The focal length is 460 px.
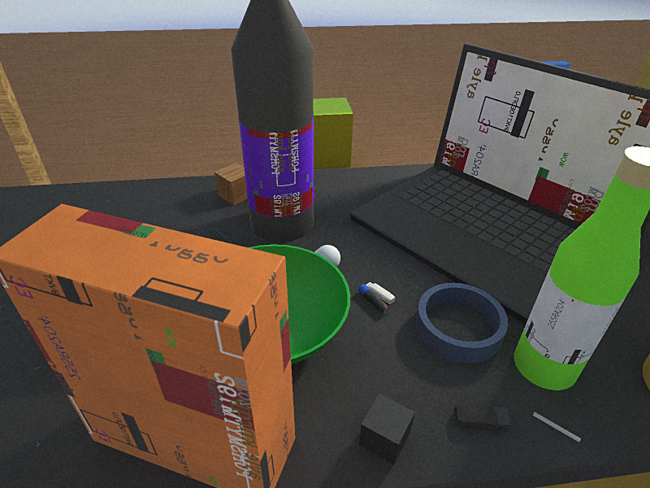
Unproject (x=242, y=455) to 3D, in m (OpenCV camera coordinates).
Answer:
(-0.056, 0.144, 0.314)

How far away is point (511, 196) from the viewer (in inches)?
26.59

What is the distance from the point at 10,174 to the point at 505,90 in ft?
8.060

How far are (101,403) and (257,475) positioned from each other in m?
0.126

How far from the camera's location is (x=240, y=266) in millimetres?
262

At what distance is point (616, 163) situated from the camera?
1.848ft

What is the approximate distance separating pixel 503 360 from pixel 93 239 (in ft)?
1.275

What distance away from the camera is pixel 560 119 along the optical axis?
59.2 cm

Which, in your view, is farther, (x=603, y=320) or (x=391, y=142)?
(x=391, y=142)

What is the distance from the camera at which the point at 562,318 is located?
0.390 m

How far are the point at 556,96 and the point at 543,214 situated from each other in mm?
158

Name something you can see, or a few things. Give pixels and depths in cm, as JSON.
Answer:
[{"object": "battery", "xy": [374, 299], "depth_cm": 51.7}, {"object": "cube", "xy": [231, 184], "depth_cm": 65.4}]

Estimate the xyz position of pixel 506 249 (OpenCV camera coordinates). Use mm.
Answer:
(229, 7, 584)

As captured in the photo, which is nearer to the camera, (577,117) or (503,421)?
(503,421)

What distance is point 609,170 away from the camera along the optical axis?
57.1 centimetres

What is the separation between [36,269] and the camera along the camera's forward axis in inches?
10.16

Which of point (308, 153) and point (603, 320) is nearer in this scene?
point (603, 320)

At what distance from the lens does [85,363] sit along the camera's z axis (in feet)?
1.014
